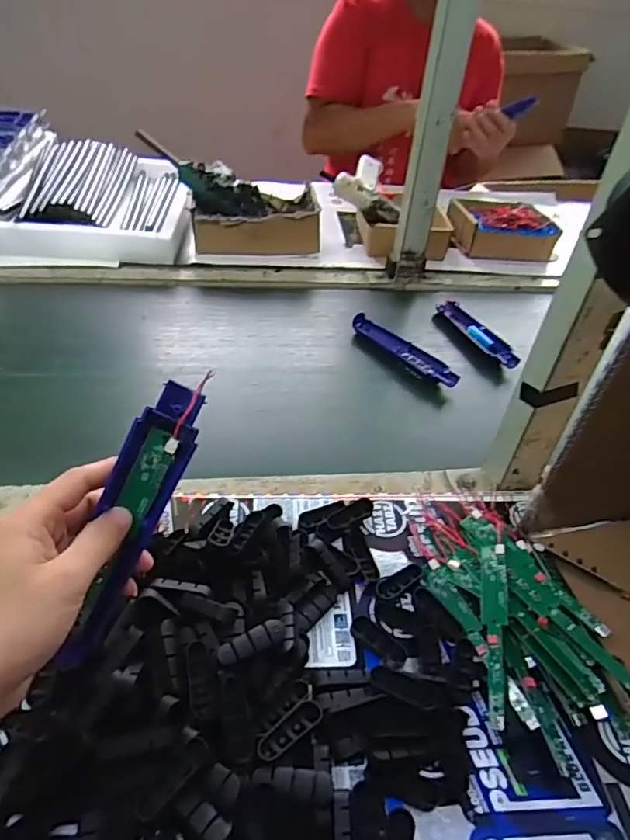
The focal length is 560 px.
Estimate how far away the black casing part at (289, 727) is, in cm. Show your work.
Endpoints: (259, 758), (318, 705)
Physical span ~ 5.1 cm
Span in the image = sqrt((318 - 259)**2 + (758 - 705)**2) = 79 px
Distance from the camera = focal length * physical span / span in the image = 560 * 5.1 / 79 = 36.2 cm
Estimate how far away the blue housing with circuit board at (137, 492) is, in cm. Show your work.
Endpoints: (208, 372), (68, 668)
Physical span ~ 20.1 cm
Span in the image = sqrt((208 - 68)**2 + (668 - 372)**2) = 327 px
Distance from the camera = focal length * physical span / span in the image = 560 * 20.1 / 327 = 34.4 cm
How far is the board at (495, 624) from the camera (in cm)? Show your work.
Endpoints: (496, 541), (495, 729)
Physical span ~ 14.1 cm
Span in the image = sqrt((496 - 495)**2 + (729 - 541)**2) = 188 px
Distance from the camera = focal length * physical span / span in the image = 560 * 14.1 / 188 = 42.0 cm
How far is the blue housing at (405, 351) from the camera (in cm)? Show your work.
Endpoints: (352, 321), (456, 385)
Physical span ~ 16.4 cm
Span in the image = sqrt((456 - 352)**2 + (385 - 321)**2) = 122 px
Distance from the camera = focal length * physical span / span in the image = 560 * 16.4 / 122 = 75.3 cm
